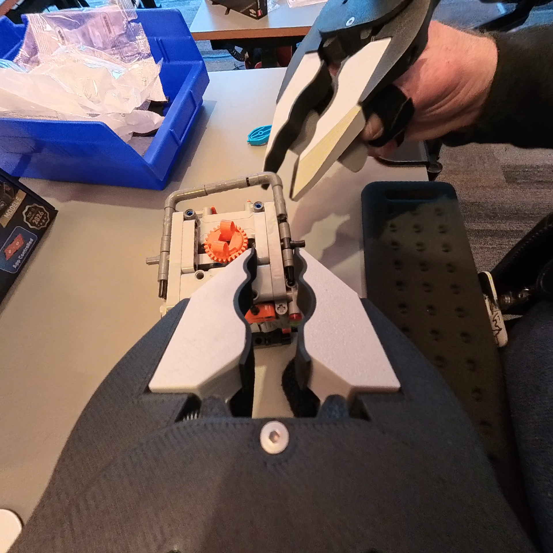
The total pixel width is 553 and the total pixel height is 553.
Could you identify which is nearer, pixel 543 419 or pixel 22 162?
pixel 543 419

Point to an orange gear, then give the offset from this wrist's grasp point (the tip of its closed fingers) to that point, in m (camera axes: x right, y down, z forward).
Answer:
[225, 242], offset (-0.033, -0.006, -0.003)

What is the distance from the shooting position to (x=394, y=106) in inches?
5.91

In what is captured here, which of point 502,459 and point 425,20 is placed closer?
point 425,20

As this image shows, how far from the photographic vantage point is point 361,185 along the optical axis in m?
0.289

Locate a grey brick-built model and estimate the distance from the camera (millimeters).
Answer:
(263, 227), 156 millimeters

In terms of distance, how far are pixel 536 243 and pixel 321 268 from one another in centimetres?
19.5

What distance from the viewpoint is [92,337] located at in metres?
0.245

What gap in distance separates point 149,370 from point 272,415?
170mm

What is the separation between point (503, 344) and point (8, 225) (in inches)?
20.35

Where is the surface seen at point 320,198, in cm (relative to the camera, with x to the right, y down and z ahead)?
(5.5, -9.7, 28.8)

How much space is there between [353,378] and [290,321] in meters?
0.085

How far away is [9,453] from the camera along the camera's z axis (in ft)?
0.690

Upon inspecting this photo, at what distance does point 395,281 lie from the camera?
22.0cm

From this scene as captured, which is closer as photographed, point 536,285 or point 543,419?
point 543,419

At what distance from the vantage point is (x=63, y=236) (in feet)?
0.987

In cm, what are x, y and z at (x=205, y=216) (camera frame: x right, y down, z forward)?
(-5.2, -4.3, 16.9)

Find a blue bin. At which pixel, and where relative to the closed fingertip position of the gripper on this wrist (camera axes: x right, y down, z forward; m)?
[90,155], offset (-0.215, -0.124, 0.116)

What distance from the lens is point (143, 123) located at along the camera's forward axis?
29.4cm

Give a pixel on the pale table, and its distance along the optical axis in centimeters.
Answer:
(75, 299), 26.4 centimeters

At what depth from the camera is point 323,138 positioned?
0.146 m
